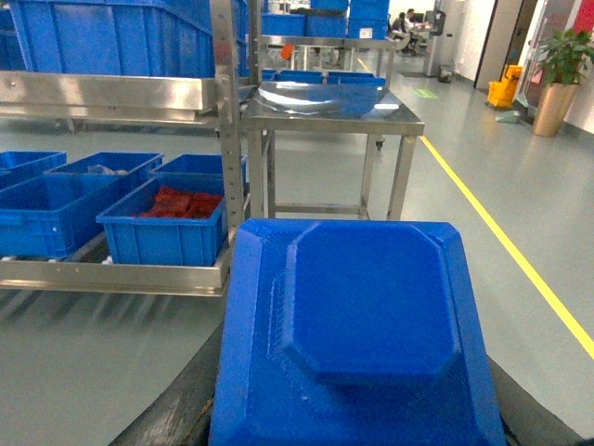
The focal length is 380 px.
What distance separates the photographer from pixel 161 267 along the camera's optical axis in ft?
3.786

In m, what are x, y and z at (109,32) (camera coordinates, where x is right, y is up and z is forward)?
(-0.436, 0.443, 0.830)

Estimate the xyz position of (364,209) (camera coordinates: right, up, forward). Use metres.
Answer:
(0.295, 0.114, 1.910)

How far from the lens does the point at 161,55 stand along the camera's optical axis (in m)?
0.860

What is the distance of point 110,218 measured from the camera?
1.110 meters

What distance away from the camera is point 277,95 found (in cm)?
141.1

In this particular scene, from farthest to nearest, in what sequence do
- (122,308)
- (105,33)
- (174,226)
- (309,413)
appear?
(122,308) > (174,226) > (105,33) > (309,413)

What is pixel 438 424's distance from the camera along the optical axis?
0.061m

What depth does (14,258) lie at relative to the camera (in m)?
1.226

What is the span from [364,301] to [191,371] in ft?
0.113

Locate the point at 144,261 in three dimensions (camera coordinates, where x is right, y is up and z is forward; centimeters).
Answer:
(-50.8, -9.3, 117.8)

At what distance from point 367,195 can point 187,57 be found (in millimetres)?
1123

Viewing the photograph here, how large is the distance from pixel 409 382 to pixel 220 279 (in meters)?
1.163

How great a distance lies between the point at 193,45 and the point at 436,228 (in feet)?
3.814

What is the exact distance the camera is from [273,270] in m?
0.069

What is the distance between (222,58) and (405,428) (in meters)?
1.041

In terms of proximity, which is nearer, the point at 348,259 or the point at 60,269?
the point at 348,259

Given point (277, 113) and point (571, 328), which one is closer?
point (277, 113)

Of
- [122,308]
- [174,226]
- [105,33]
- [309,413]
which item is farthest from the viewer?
[122,308]

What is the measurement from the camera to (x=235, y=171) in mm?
1121

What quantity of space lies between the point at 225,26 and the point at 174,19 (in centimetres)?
12.4

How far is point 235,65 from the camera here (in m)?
0.995

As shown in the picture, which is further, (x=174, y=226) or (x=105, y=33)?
(x=174, y=226)
